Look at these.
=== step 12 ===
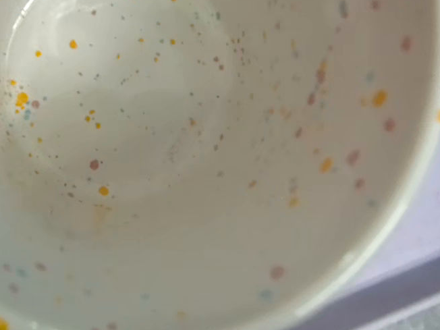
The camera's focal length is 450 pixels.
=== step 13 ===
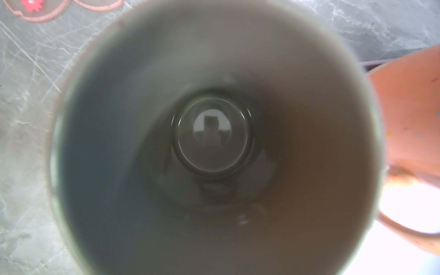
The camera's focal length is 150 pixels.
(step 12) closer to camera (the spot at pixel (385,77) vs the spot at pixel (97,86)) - The spot at pixel (385,77)
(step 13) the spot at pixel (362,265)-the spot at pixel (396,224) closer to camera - The spot at pixel (396,224)
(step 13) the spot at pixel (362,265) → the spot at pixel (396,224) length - 12.3 centimetres
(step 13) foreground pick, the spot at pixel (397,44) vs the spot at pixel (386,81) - The spot at pixel (386,81)
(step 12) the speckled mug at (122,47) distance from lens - 13.2 centimetres
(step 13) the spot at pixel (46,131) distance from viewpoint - 15.0 centimetres
